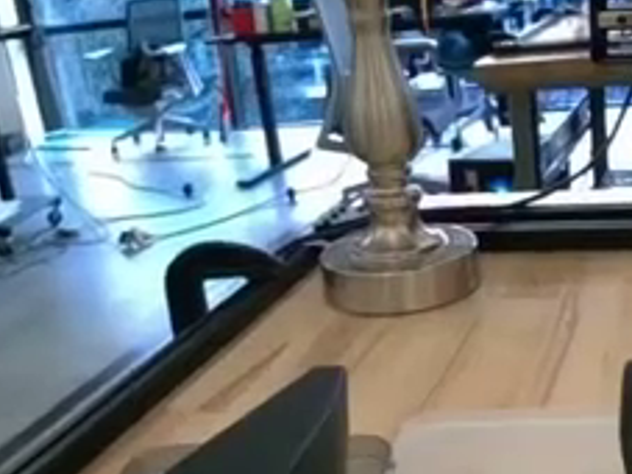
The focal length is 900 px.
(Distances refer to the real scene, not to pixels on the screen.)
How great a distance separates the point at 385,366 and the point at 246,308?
5.87 inches

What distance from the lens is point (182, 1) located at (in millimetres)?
5067

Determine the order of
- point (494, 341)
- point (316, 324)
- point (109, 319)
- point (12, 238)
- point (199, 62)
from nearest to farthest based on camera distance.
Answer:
point (494, 341)
point (316, 324)
point (109, 319)
point (12, 238)
point (199, 62)

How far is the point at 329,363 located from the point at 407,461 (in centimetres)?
18.9

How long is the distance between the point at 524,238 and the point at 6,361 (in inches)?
100.22

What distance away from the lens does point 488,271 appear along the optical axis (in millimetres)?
721

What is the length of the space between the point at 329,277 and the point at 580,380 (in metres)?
0.23

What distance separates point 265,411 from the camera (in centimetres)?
9.2

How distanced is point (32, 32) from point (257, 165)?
1406 mm

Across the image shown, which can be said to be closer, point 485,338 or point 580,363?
point 580,363

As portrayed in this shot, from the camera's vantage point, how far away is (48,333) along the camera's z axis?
3163 mm

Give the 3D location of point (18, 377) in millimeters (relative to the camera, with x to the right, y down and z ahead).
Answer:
(-890, 426, 2816)

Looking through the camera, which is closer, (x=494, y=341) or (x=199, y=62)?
(x=494, y=341)

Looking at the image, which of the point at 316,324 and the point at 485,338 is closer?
the point at 485,338

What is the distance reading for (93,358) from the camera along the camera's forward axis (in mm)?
2905

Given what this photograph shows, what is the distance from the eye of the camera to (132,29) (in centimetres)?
513.8

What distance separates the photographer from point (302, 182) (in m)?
4.43

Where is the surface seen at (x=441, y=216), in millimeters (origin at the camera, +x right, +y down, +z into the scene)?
(118, -19, 834)

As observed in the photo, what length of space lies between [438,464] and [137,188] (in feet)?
14.88

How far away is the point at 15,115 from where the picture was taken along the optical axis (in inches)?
198.82

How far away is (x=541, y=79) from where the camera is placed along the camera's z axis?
1.96 m

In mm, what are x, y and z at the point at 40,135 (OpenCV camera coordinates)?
(-1526, -566, 5235)

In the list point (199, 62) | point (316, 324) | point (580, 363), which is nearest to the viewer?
point (580, 363)
